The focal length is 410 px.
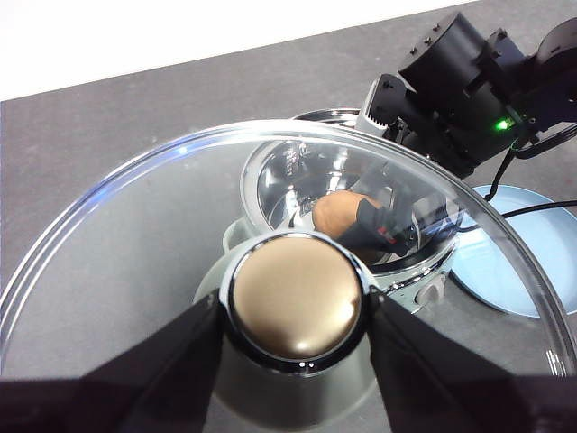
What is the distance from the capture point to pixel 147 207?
0.50 meters

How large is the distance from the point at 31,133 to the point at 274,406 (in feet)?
2.44

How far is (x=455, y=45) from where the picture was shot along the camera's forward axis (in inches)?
11.98

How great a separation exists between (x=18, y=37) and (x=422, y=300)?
0.74 m

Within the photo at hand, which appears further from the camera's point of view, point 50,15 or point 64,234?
point 50,15

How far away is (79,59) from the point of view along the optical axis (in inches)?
29.06

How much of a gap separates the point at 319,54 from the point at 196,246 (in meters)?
0.52

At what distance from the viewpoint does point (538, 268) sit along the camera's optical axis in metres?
0.17

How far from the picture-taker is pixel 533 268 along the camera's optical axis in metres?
0.17

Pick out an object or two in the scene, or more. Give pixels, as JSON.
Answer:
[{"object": "potato", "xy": [338, 211]}, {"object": "glass lid", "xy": [135, 244]}, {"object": "steamer", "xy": [297, 167]}]

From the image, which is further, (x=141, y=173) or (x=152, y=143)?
(x=152, y=143)

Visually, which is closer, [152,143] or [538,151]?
[538,151]

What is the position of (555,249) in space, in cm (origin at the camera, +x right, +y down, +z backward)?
(34.3, 4.3, -54.1)

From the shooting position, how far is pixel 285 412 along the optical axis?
0.397 feet

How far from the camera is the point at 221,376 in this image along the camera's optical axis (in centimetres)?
12.4

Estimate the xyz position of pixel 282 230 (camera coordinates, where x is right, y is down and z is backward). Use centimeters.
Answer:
(-0.4, 0.4, -12.3)

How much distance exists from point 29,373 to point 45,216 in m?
0.25

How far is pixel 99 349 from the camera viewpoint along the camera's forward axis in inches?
17.22
